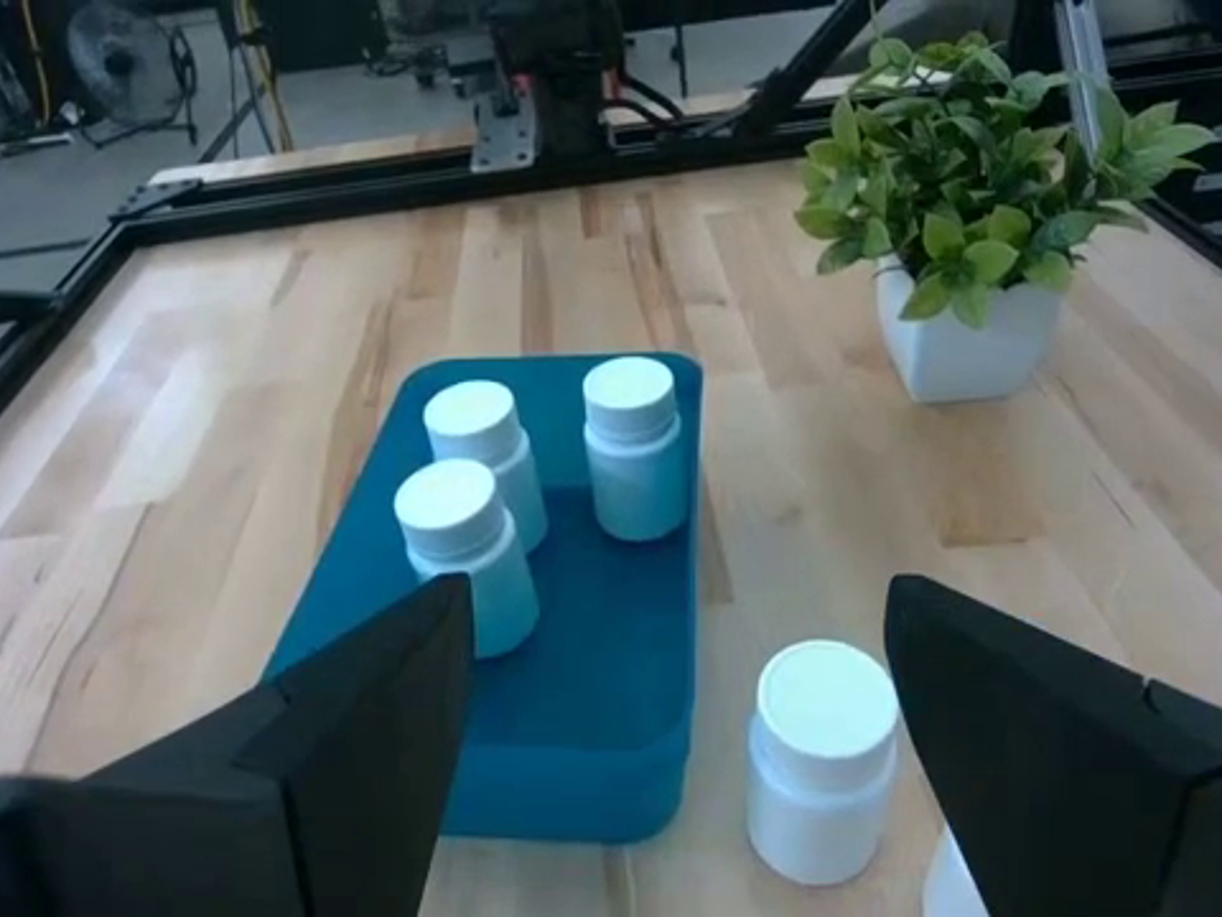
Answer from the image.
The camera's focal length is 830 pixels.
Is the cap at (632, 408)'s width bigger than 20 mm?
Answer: Yes.
